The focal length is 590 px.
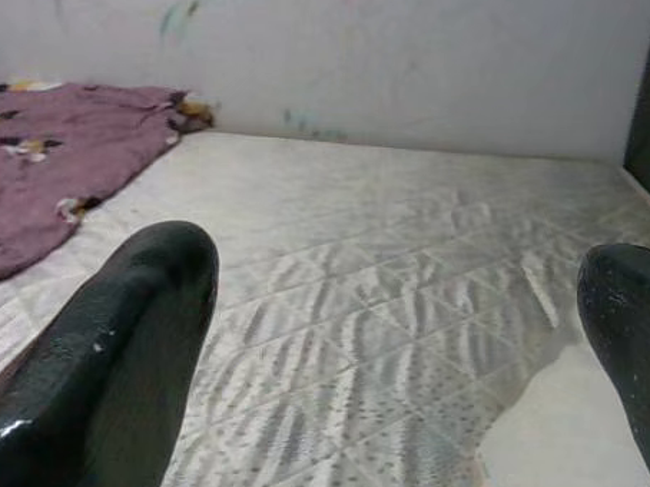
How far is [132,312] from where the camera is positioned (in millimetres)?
73

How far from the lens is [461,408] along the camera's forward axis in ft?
2.145

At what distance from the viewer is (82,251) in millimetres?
955

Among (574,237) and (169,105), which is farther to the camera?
(169,105)

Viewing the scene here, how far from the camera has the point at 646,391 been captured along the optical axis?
0.264ft

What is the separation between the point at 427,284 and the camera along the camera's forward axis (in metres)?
0.888

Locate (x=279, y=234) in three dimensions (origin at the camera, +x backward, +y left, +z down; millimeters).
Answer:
(-1023, 77, -17)

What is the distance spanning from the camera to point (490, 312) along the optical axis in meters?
0.822

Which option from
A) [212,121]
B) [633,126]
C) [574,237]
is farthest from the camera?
[212,121]

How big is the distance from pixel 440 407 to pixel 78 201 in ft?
2.492

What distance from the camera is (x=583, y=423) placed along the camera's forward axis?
0.430 m

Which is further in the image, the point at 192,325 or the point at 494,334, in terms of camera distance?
the point at 494,334

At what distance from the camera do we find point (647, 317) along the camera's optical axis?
79 millimetres

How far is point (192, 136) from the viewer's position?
58.80 inches

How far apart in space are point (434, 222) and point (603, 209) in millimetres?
368

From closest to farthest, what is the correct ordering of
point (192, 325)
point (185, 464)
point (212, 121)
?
1. point (192, 325)
2. point (185, 464)
3. point (212, 121)

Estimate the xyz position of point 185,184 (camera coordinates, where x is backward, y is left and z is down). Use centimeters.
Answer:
(-121.4, 28.4, -12.3)

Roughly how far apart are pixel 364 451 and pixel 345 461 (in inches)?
0.90

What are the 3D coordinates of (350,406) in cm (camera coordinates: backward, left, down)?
(-65.5, -2.9, 18.1)

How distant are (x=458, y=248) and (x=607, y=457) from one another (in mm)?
611

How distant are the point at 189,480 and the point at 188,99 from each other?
1.121 metres

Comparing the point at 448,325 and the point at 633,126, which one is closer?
the point at 448,325
